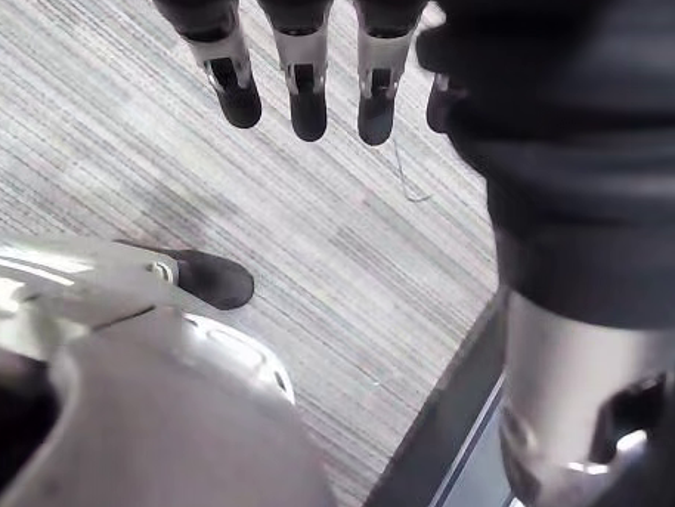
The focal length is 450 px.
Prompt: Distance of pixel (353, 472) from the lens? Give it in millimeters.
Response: Approximately 612 millimeters.

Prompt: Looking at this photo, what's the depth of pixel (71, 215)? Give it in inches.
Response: Approximately 21.2 inches.

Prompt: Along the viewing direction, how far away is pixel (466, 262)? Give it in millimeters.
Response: Approximately 652 millimeters.

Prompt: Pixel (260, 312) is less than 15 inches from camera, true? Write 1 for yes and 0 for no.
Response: 0

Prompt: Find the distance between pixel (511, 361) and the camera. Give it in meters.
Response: Approximately 0.088 meters.

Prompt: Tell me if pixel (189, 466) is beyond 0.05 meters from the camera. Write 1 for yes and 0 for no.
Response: 1

